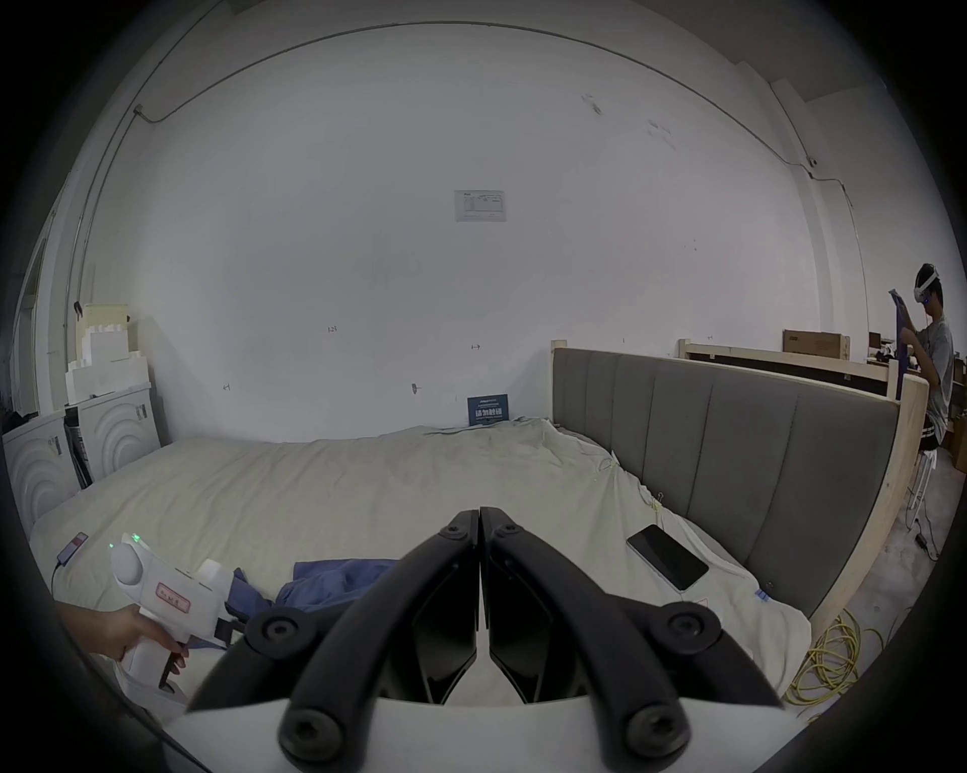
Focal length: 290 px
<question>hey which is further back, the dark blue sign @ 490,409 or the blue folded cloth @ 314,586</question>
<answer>dark blue sign</answer>
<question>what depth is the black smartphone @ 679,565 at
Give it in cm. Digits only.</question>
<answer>33</answer>
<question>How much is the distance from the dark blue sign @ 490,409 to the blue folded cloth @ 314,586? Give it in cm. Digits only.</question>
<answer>99</answer>
